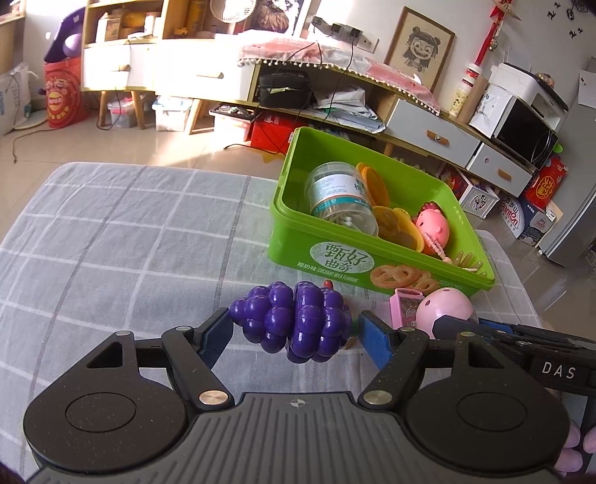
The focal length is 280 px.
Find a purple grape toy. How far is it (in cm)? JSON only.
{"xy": [307, 319], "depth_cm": 12.9}
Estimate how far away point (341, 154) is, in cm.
37.6
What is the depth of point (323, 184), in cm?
27.1
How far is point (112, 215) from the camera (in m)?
0.251
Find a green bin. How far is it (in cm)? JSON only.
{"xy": [305, 242], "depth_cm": 24.0}
